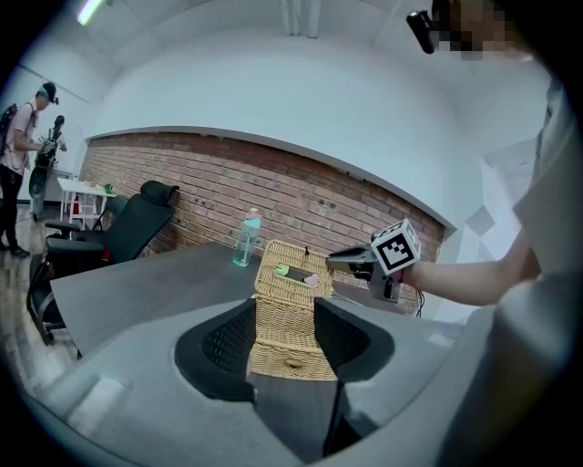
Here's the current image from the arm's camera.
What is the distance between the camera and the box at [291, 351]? about 17.1 centimeters
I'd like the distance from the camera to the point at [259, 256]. about 84.3 centimeters
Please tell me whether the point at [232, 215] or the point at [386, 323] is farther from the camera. the point at [232, 215]
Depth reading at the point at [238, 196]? about 82.8 centimeters
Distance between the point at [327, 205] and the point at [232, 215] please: about 59.9 centimeters
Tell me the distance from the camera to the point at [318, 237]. about 83.8 centimeters
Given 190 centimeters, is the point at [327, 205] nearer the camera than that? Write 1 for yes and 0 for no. 1
